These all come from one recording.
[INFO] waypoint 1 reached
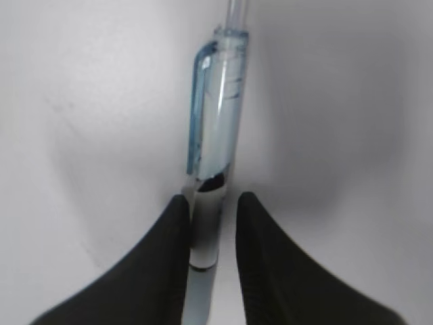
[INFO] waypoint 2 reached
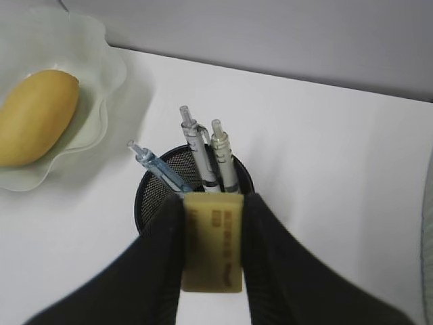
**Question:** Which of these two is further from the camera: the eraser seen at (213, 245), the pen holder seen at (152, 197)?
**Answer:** The pen holder

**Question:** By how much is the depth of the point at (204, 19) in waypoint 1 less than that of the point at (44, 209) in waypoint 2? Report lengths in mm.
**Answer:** 239 mm

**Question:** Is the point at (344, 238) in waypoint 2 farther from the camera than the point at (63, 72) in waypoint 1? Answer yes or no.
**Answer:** Yes

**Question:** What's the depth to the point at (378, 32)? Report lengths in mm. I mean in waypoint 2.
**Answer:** 271 mm

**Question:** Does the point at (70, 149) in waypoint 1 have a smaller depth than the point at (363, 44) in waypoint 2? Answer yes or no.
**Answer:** Yes

